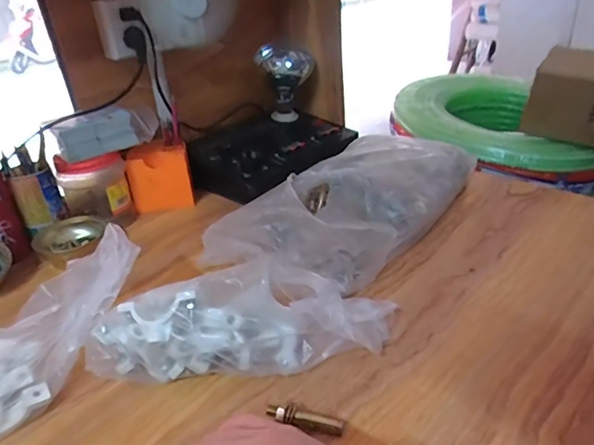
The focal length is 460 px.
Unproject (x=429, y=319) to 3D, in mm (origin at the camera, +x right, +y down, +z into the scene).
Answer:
(146, 107, 513)

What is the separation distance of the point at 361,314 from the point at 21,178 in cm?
51.2

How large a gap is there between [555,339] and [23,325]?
0.529 metres

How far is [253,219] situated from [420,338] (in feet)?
0.814

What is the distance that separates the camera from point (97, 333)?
44.8 cm

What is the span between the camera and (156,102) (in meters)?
0.819

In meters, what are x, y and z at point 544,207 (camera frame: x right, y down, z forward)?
(0.368, -0.023, 0.692)

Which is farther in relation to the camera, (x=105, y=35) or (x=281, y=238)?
(x=105, y=35)

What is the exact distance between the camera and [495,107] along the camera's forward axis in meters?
1.261

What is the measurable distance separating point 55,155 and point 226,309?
43.1 cm

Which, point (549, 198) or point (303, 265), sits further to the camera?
point (549, 198)

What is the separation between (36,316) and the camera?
44.7 cm

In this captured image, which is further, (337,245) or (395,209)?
(395,209)

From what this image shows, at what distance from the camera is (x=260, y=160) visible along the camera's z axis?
0.790 m

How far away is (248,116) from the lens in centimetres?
98.7

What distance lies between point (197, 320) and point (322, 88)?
67.0 cm

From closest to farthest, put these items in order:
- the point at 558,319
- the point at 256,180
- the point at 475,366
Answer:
the point at 475,366 < the point at 558,319 < the point at 256,180

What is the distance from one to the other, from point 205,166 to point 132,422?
1.630 feet

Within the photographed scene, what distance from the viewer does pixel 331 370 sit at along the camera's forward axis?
452 millimetres

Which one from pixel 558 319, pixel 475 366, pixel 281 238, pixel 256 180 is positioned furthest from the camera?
pixel 256 180

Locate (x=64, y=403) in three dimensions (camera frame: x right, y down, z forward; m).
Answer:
(-0.222, 0.173, 0.438)

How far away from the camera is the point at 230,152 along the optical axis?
81.0cm

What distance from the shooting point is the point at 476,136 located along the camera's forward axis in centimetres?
94.3
